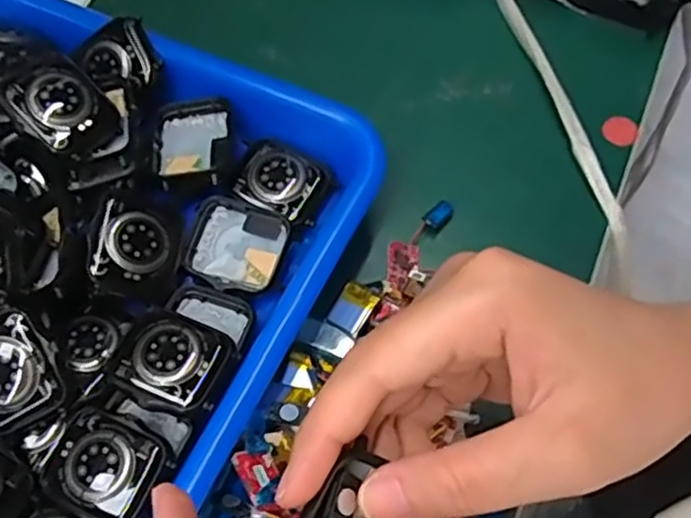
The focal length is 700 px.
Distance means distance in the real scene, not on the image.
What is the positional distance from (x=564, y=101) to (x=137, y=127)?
20.1cm

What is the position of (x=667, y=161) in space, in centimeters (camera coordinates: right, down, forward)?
(30.1, -8.9, 67.6)

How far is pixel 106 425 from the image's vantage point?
9.66 inches

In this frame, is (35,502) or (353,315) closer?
(35,502)

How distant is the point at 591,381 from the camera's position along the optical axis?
0.18m

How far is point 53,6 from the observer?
342 millimetres

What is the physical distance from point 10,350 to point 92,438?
43mm

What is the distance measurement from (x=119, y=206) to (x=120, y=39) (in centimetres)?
8.5

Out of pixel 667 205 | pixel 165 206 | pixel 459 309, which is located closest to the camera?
pixel 459 309

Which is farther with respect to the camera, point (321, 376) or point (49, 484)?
point (321, 376)

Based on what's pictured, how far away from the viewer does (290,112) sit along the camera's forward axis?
0.31 metres

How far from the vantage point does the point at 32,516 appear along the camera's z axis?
0.24m

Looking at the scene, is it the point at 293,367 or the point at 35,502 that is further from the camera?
the point at 293,367

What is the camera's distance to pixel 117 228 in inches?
10.74

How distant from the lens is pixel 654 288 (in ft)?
2.31

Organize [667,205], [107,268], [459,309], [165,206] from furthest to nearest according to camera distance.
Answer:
1. [667,205]
2. [165,206]
3. [107,268]
4. [459,309]

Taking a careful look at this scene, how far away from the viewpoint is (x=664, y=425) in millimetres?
184

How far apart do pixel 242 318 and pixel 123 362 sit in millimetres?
51

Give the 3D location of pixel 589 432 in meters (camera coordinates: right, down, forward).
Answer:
(0.063, 0.045, 0.177)

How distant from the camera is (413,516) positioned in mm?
179

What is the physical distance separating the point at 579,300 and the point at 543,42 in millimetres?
221

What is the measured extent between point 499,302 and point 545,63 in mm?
219

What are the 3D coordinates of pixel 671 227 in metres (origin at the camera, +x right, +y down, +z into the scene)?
(0.311, -0.028, 0.683)
